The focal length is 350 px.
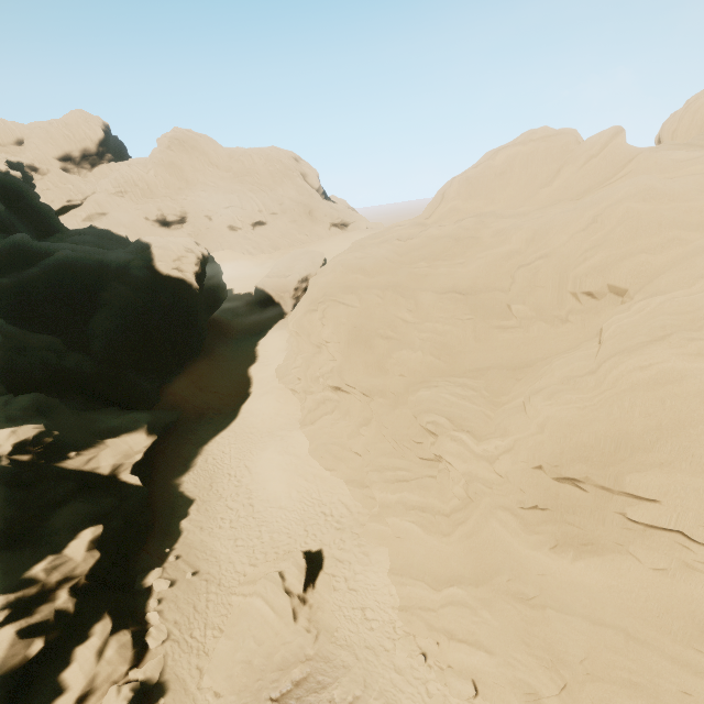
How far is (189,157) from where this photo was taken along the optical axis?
236 feet

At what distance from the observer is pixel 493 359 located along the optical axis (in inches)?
598

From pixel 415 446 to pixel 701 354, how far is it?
32.9ft

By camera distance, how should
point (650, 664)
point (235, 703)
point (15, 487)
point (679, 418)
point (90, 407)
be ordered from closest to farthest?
point (679, 418) < point (650, 664) < point (235, 703) < point (15, 487) < point (90, 407)

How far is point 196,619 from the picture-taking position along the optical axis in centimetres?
1406

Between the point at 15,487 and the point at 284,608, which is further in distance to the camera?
the point at 15,487

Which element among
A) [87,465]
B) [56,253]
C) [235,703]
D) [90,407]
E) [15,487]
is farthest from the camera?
[56,253]

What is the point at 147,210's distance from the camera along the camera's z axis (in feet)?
216

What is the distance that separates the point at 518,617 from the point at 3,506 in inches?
770

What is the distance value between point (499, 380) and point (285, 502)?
12902mm

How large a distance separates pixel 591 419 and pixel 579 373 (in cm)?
163

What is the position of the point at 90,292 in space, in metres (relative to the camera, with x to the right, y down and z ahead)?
(-23.20, -5.32, 31.27)

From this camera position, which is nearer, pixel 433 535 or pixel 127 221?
pixel 433 535

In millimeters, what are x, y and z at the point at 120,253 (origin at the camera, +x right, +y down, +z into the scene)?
(-22366, -9509, 34000)

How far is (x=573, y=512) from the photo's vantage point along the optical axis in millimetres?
10867

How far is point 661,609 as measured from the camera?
9547mm

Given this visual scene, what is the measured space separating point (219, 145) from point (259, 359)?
6170cm

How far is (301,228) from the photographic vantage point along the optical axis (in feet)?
221

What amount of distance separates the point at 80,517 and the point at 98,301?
72.1 ft

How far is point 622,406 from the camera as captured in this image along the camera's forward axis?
31.1ft

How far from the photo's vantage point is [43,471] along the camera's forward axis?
1670 cm

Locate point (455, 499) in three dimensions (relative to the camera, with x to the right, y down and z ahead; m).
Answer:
(4.12, 5.87, 13.96)

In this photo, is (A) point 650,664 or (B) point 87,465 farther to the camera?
(B) point 87,465
